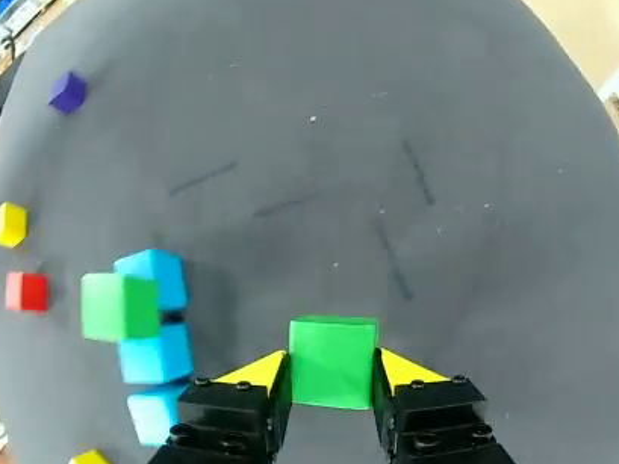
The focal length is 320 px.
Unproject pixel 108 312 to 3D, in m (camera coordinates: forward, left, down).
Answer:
(0.123, 0.094, 0.036)

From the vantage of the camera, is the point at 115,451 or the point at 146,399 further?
the point at 115,451

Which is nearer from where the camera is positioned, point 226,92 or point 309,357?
point 309,357

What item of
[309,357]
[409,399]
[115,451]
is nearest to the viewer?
[409,399]

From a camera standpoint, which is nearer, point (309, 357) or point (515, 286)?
point (309, 357)

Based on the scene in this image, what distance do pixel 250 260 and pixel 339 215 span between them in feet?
0.18

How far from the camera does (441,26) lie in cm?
19.7

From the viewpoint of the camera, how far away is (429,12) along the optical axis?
0.20 m

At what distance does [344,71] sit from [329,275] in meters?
0.14

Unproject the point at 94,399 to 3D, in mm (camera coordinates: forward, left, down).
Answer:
(176, 166, 123)

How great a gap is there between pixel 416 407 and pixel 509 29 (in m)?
0.28

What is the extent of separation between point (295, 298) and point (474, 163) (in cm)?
12.9

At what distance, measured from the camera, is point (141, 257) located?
0.510 feet

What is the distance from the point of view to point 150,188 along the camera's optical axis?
203 mm

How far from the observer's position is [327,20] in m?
0.21

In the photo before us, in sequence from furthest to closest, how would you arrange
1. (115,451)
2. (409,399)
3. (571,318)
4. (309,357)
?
(115,451) → (571,318) → (309,357) → (409,399)

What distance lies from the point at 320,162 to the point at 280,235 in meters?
0.05

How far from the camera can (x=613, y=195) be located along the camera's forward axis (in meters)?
0.14

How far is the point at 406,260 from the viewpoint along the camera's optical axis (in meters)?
0.16

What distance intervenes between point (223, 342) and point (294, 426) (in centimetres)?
6.2

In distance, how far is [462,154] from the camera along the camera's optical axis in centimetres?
17.0

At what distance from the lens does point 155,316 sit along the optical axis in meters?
0.14

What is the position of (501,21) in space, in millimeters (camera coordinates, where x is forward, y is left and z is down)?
(190, -155, -181)
